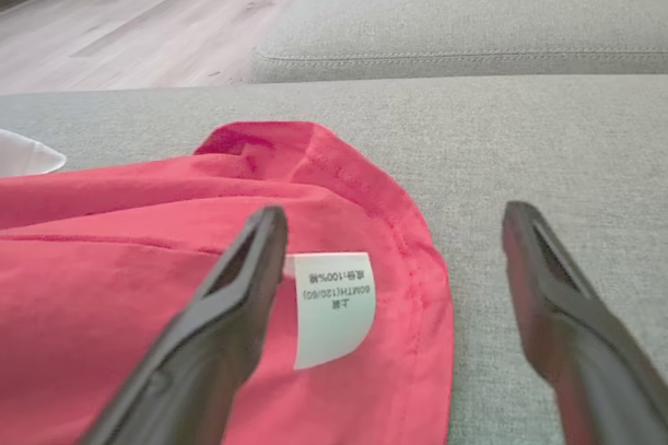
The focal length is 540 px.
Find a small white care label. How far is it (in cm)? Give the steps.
Location: (334, 304)
Edges: (331, 252), (337, 358)
Size in the image = sqrt((337 - 331)**2 + (358 - 252)**2) = 106 px
Actual size ~ 3.2 cm
Distance from the camera = focal length * actual size / size in the image = 540 * 3.2 / 106 = 16.3 cm
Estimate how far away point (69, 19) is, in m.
2.096
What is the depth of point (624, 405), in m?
0.064
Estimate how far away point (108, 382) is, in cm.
15.3
